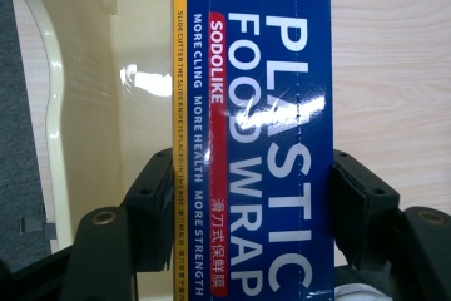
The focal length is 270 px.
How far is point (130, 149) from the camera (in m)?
0.335
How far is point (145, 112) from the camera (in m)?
0.337
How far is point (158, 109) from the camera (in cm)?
34.0
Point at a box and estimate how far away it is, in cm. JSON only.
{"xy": [253, 253], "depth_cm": 8.7}
